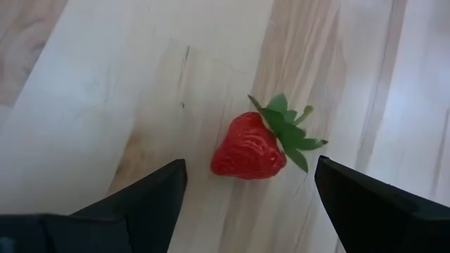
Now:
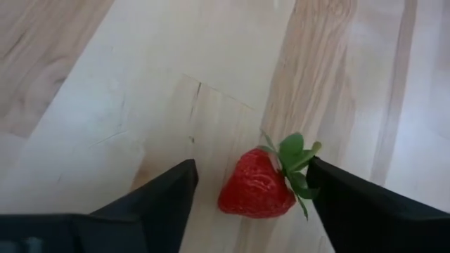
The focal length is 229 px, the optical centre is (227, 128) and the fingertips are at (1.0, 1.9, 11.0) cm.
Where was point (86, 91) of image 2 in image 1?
[69, 57]
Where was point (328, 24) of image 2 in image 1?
out of view
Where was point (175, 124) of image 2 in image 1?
[164, 90]
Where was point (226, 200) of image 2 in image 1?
[219, 162]
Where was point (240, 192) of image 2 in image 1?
[232, 153]
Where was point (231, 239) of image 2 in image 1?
[225, 201]
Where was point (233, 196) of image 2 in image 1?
[226, 157]
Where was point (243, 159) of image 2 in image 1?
[235, 121]
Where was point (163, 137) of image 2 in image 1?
[153, 103]
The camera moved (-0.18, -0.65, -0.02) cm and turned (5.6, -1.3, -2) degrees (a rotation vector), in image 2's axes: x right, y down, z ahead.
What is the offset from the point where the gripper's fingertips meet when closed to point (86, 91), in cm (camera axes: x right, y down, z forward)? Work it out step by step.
Match in image 1: (69, 57)
Lens distortion: small
Without the rotation = (69, 57) rotated by (-5.6, 1.3, 2) degrees = (83, 77)
Shift in y = 77 - 91 = -14 px
Pixels from centre = 77 - 128 = -51 px
Depth = (focal length × move down - pixels from centre × move ahead) / shift = (229 × (-0.65) - (-51) × (-0.02)) / (-14) = (-148.85 - 1.02) / (-14) = -149.87 / (-14) = 10.7 cm
Right of the camera = (x - centre x) × depth / focal length = (86 - 227) × 10.7 / 229 = -6.6 cm
Down from the camera = (y - centre y) × depth / focal length = (91 - 128) × 10.7 / 229 = -1.7 cm
From the fingertips = (right, down, depth) - fingertips = (-6.6, -1.7, 10.7) - (1.0, 1.9, 11.0) = (-7.6, -3.6, -0.3) cm
Between the fingers? no
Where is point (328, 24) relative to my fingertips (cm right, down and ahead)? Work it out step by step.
Match in image 1: out of view, so can't triangulate
Estimated depth ≈ 15.2 cm
Right of the camera = (x - centre x) × depth / focal length = (328 - 227) × 15.2 / 229 = 6.7 cm
Down from the camera = (y - centre y) × depth / focal length = (24 - 128) × 15.2 / 229 = -6.9 cm
From the fingertips = (right, down, depth) - fingertips = (6.7, -6.9, 15.2) - (1.0, 1.9, 11.0) = (5.7, -8.8, 4.2) cm
Between the fingers? no
